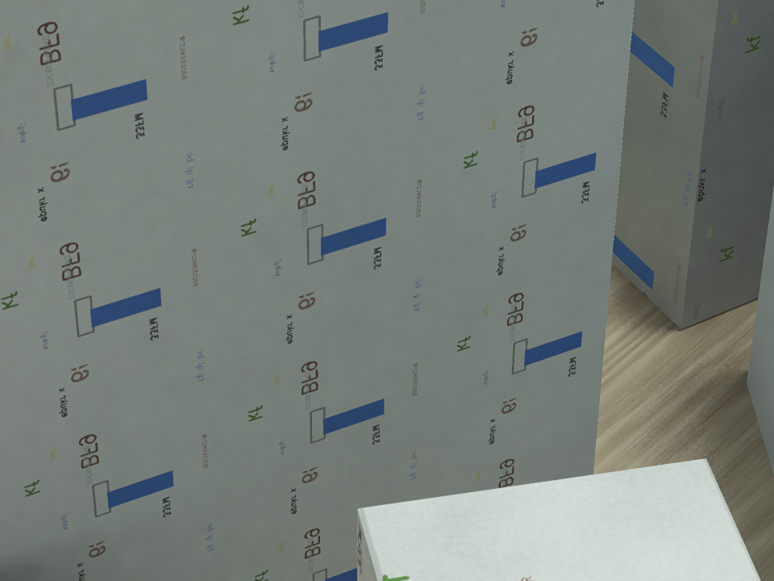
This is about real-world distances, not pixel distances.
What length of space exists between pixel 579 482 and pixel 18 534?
165 mm

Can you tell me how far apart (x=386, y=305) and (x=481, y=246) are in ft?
0.080

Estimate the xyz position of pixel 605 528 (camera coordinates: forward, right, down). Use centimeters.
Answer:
(38.0, 3.4, 3.7)

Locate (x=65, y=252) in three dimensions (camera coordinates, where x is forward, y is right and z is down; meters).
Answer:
(0.471, -0.062, -0.007)

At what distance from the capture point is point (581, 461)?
585 millimetres

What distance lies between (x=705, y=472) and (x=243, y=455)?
0.161 m

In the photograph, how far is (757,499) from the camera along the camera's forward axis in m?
0.678

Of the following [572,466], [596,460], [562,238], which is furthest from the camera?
[596,460]

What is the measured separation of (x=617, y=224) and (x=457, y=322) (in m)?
0.218

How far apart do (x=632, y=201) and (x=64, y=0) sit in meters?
0.325

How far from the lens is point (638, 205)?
730mm

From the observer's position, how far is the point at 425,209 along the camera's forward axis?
1.674 ft

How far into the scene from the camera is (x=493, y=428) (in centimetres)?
56.3

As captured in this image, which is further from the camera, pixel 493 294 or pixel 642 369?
pixel 642 369

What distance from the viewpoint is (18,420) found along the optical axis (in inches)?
19.35

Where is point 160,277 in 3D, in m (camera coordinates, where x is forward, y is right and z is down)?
(0.487, -0.045, -0.003)

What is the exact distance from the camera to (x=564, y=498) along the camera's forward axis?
1.264 feet

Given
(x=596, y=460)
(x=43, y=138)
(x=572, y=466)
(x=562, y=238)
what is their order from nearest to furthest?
(x=43, y=138) < (x=562, y=238) < (x=572, y=466) < (x=596, y=460)

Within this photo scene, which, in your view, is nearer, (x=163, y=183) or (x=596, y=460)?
(x=163, y=183)

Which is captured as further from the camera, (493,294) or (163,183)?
(493,294)

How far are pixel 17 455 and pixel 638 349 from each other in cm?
27.5

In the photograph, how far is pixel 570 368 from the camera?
563mm

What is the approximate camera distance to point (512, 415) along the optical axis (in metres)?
0.563
